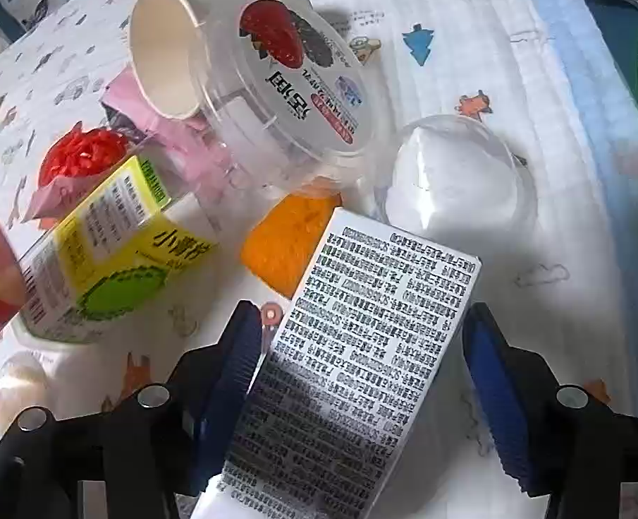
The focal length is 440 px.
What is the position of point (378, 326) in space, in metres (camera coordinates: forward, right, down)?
(0.101, 0.014, 0.016)

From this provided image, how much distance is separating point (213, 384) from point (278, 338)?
0.081 feet

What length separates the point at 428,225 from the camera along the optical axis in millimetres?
163

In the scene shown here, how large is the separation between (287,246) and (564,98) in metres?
0.14

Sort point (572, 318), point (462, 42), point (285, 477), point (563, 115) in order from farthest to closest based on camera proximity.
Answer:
1. point (462, 42)
2. point (563, 115)
3. point (572, 318)
4. point (285, 477)

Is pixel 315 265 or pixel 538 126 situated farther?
pixel 538 126

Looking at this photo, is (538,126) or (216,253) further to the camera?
(216,253)

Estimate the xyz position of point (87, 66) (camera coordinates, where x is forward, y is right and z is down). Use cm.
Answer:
(34.9, -23.0, -17.6)

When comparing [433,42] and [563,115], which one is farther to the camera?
[433,42]

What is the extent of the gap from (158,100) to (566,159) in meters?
0.20

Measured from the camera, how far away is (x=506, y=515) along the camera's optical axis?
125mm

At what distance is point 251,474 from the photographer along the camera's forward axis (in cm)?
10.1

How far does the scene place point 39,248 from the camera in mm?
180

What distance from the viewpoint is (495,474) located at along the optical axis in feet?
0.43

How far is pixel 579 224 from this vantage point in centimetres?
14.8

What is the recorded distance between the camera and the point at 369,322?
0.10 metres

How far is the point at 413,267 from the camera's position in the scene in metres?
0.10

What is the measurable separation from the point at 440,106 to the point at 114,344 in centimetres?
20.8

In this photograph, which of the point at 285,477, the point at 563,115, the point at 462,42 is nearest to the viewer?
the point at 285,477

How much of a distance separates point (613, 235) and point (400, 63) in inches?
5.40

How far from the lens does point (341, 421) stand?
0.10m

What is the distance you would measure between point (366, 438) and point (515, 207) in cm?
11.2

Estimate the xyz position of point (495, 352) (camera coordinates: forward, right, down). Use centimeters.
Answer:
(9.0, 3.9, 2.2)
